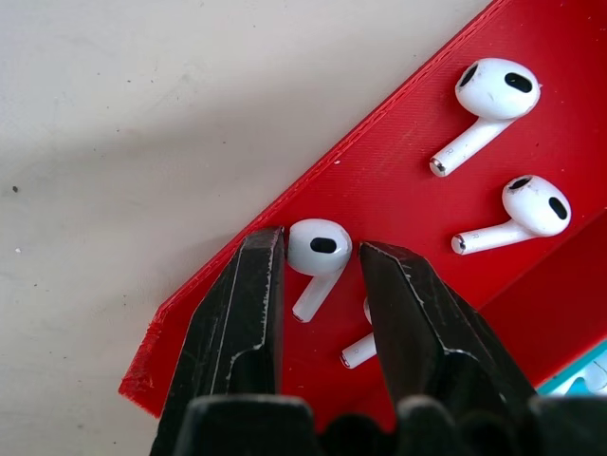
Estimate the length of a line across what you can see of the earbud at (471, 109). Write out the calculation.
Actual size ≈ 1.7 cm
Endpoints: (455, 88), (494, 137)
Size in pixels = √((494 − 455)² + (137 − 88)²) = 63 px
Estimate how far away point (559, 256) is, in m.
0.119
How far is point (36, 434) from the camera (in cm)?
11.3
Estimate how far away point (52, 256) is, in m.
0.097
